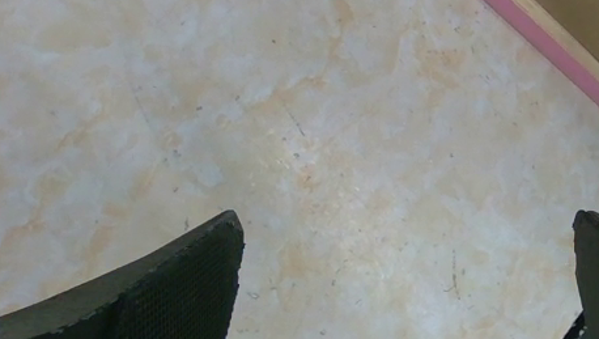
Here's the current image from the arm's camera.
> Nearer to camera: the spot at pixel column 335, row 155, or the spot at pixel column 67, row 232?
Options: the spot at pixel column 67, row 232 | the spot at pixel column 335, row 155
the spot at pixel column 67, row 232
> camera to the spot at pixel column 362, row 278 distance pls
Options: 255.9 cm | 34.4 cm | 131.1 cm | 67.1 cm
34.4 cm
> camera to the spot at pixel column 330, row 257 distance pls
Options: 18.4 cm | 62.6 cm | 33.9 cm | 115.5 cm
33.9 cm
> From this vantage point, how far off is the spot at pixel column 557, row 47?
Options: 40.3 cm | 78.9 cm | 20.6 cm
40.3 cm
> How far is the spot at pixel column 489, row 297 from where the picture was taken?
Options: 16.5 cm | 36.9 cm | 24.7 cm
36.9 cm
> How far is the spot at pixel column 489, row 297 located from the spot at pixel column 335, row 155?
Options: 14.4 cm | 3.9 cm | 2.0 cm | 7.5 cm
14.4 cm
> Where along the depth axis is the spot at pixel column 349, row 21, counting from the camera?
Options: 36.6 cm | 18.4 cm | 9.2 cm
36.6 cm
